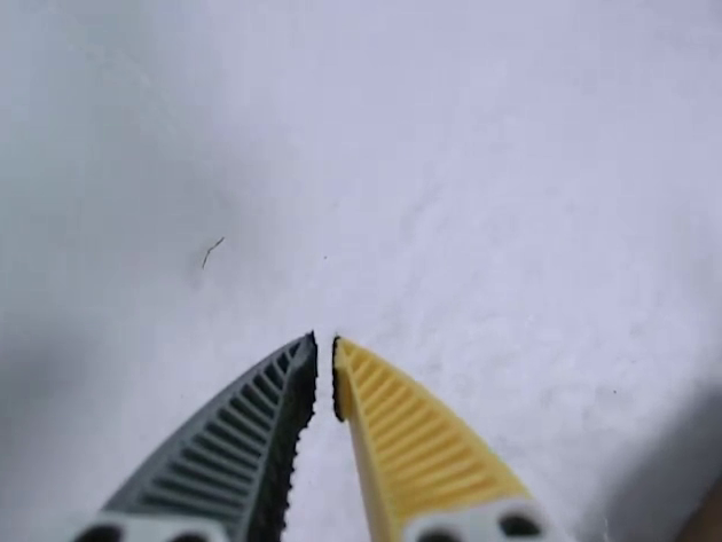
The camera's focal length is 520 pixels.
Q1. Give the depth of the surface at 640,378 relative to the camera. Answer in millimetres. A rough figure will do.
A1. 227 millimeters

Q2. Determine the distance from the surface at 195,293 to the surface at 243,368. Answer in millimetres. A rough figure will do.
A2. 36 millimeters

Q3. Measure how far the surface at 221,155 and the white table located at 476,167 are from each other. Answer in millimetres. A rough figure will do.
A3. 116 millimeters

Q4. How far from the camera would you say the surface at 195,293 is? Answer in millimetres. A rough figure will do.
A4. 212 millimeters

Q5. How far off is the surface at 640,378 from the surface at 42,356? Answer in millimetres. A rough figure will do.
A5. 244 millimeters

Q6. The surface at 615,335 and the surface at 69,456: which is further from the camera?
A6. The surface at 615,335

